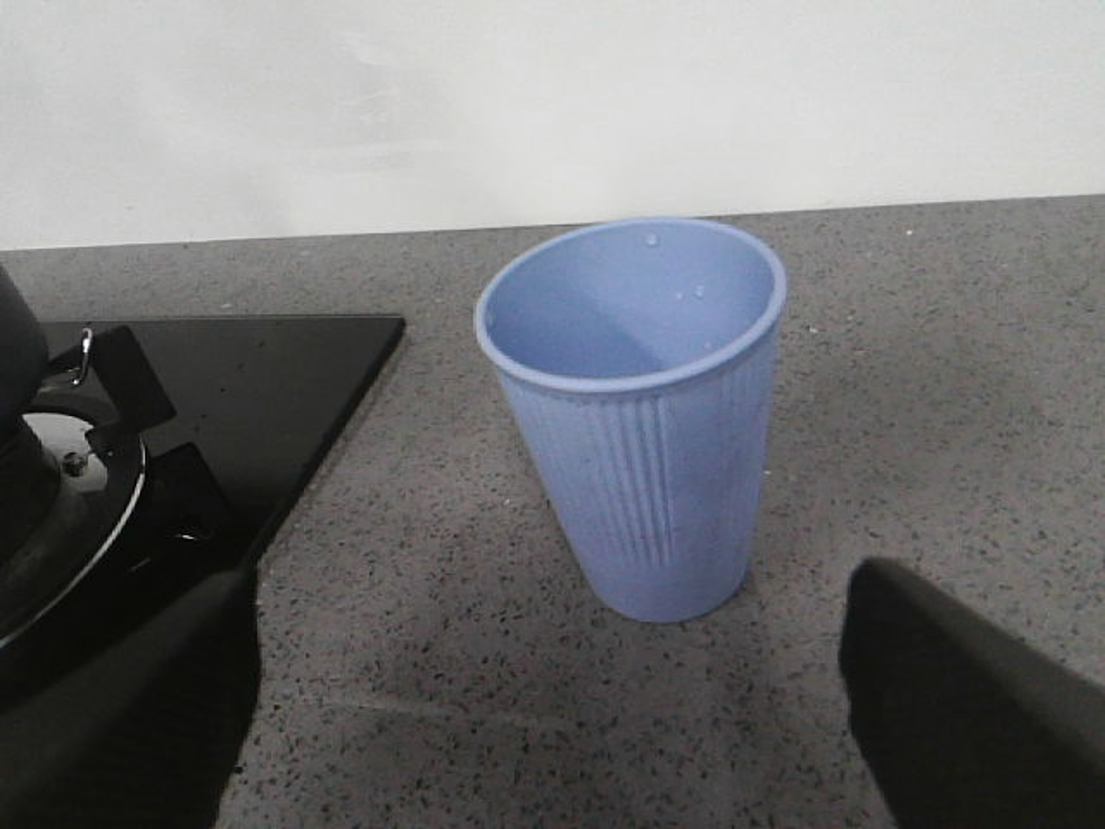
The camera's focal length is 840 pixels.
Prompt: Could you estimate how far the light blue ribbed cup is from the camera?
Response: 7.8 inches.

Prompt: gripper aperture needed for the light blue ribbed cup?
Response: 2.7 inches.

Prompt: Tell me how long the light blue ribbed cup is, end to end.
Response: 4.6 inches.

